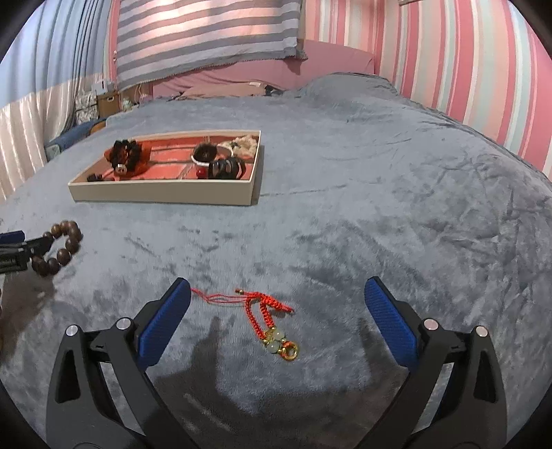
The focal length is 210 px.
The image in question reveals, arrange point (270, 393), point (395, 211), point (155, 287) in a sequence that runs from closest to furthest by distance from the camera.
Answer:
point (270, 393) < point (155, 287) < point (395, 211)

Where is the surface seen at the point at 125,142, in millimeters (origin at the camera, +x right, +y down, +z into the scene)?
(-275, -141, 298)

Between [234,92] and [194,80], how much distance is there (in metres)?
0.47

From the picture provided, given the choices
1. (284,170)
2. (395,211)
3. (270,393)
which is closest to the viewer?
(270,393)

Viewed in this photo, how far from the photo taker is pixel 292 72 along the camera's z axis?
147.3 centimetres

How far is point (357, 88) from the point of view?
1.15m

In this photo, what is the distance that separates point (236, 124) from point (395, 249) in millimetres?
581

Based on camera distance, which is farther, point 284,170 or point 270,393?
point 284,170

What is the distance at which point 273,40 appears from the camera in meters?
1.29

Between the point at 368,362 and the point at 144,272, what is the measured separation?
203mm

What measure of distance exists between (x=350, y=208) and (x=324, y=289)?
0.13m

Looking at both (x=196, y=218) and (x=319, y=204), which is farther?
(x=319, y=204)

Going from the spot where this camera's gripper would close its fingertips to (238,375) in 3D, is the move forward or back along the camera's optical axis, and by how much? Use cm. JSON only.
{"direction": "back", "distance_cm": 2.0}

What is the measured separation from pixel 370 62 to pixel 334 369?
7.066 ft

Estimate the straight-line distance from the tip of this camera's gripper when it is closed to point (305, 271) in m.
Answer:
0.06

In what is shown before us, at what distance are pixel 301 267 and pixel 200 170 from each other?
0.23 m

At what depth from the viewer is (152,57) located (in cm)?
123.7

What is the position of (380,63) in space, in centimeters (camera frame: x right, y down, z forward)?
(92.8, -138.5, 133.3)

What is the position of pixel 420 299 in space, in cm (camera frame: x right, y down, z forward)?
(13.5, 7.4, 15.5)

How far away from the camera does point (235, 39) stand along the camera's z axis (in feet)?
4.14

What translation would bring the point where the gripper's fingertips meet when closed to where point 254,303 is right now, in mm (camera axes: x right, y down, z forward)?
(-17, 26, 22)

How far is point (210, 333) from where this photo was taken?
0.429 ft

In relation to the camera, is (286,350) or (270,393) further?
(286,350)

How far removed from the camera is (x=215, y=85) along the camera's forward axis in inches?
56.87

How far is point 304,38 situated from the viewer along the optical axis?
1.35m

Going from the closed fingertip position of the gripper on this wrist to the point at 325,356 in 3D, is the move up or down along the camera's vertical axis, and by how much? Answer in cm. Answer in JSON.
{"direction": "down", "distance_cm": 5.9}

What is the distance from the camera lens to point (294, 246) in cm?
20.4
